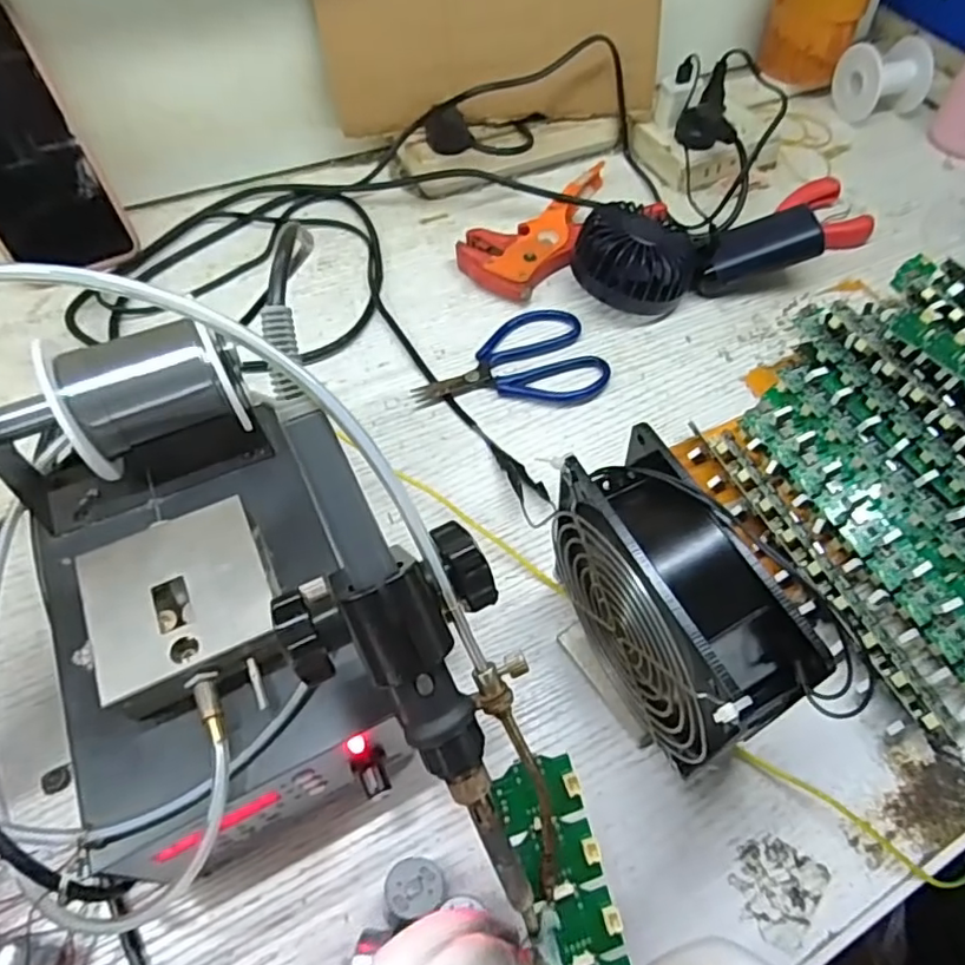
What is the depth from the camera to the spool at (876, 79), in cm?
66.3
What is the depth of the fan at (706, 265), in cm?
50.6
